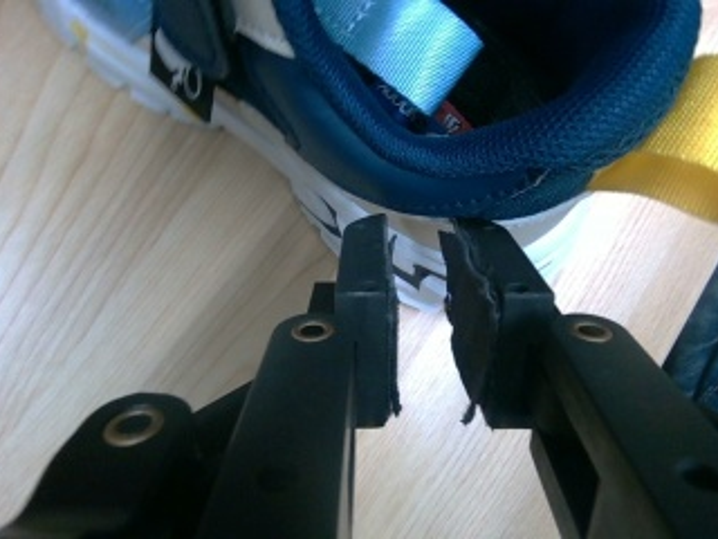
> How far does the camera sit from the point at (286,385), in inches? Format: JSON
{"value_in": 2.6}
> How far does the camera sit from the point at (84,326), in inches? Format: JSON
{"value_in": 6.1}
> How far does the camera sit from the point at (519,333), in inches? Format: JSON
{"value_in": 3.1}
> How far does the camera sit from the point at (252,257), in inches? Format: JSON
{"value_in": 6.4}
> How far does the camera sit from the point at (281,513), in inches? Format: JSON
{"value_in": 1.9}
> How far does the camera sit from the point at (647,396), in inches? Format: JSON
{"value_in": 2.4}
